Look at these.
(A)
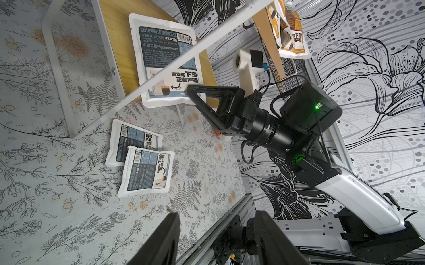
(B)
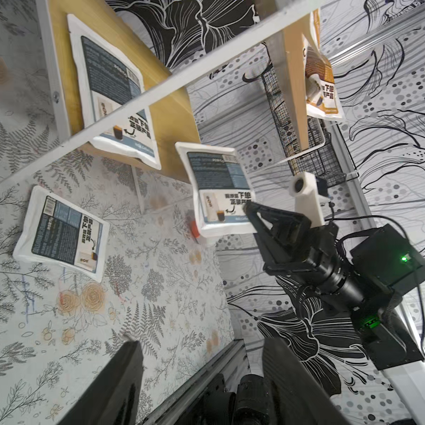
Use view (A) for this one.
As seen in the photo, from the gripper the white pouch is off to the left.
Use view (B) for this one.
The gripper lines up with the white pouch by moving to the left.
